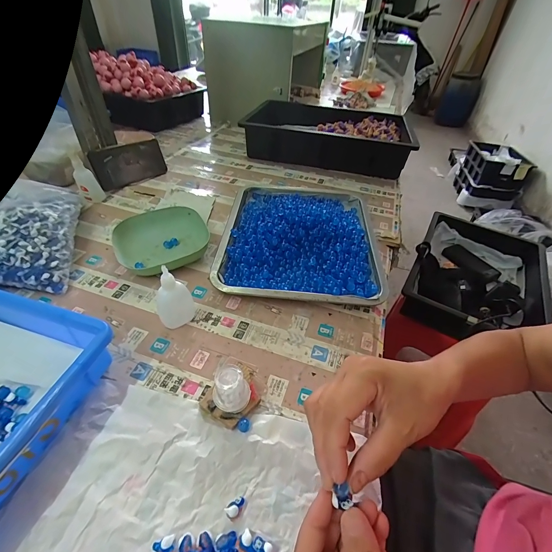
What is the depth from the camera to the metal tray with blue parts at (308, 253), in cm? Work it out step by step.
Edge pixels: (211, 266), (387, 282)
Physical span across the line of sight: about 31.3 cm
Span in the image = sqrt((387 - 211)^2 + (282 - 266)^2) = 177 px
Focal length: about 290 px
Distance = focal length * physical span / span in the image = 290 * 31.3 / 177 = 51.3 cm
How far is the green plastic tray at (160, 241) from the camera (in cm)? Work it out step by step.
Edge pixels: (114, 253), (207, 227)
Physical span across the line of sight: about 16.4 cm
Span in the image = sqrt((207 - 114)^2 + (253 - 227)^2) = 97 px
Distance = focal length * physical span / span in the image = 290 * 16.4 / 97 = 49.0 cm
